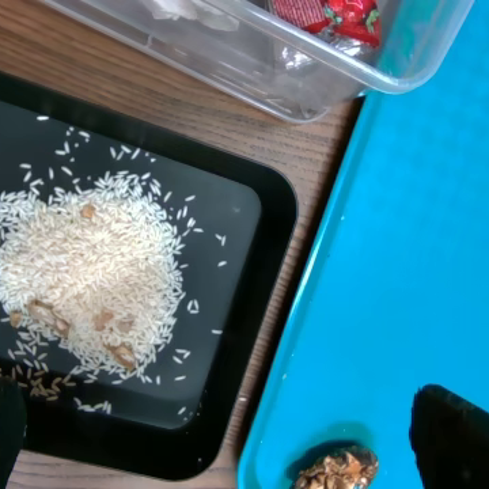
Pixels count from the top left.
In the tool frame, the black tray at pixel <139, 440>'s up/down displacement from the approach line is 15.7 cm down.
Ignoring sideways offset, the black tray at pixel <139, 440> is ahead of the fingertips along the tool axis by 12.1 cm.
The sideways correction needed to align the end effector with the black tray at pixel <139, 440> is 5.0 cm to the left.
